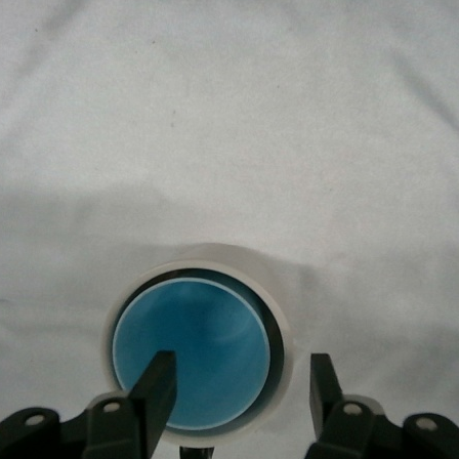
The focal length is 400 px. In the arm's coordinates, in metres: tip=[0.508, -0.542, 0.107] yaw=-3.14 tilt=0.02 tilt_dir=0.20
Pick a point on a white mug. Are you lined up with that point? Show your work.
White mug: pixel (280, 321)
Going straight down, the gripper lands at: (247, 357)
Gap right in the picture ≈ 0.016 m
Gap up in the picture ≈ 0.018 m
Picture right, in the arm's axes = (cos(yaw), sin(yaw)) = (cos(-3.14), sin(-3.14)) = (-1.000, -0.002)
Picture up, in the arm's axes = (-sin(yaw), cos(yaw)) = (0.002, -1.000)
Move = gap right * picture right + gap up * picture up = 0.016 * (-1.000, -0.002) + 0.018 * (0.002, -1.000) = (-0.016, -0.018) m
Goal = tip + move = (0.508, -0.542) + (-0.016, -0.018) = (0.492, -0.560) m
Distance to move = sqrt((-0.016)^2 + (-0.018)^2) = 0.024 m
Lined up (within 0.02 m)? 0.024 >= 0.02, so no
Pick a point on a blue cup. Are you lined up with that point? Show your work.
Blue cup: pixel (191, 364)
Going straight down, the gripper lands at: (247, 357)
Gap right in the picture ≈ -0.028 m
Gap up in the picture ≈ -0.004 m
Picture right, in the arm's axes = (cos(yaw), sin(yaw)) = (cos(-3.14), sin(-3.14)) = (-1.000, -0.002)
Picture up, in the arm's axes = (-sin(yaw), cos(yaw)) = (0.002, -1.000)
Move = gap right * picture right + gap up * picture up = -0.028 * (-1.000, -0.002) + (-0.004) * (0.002, -1.000) = (0.028, 0.004) m
Goal = tip + move = (0.508, -0.542) + (0.028, 0.004) = (0.536, -0.538) m
Distance to move = sqrt(0.028^2 + 0.004^2) = 0.028 m
Lined up (within 0.02 m)? 0.028 >= 0.02, so no
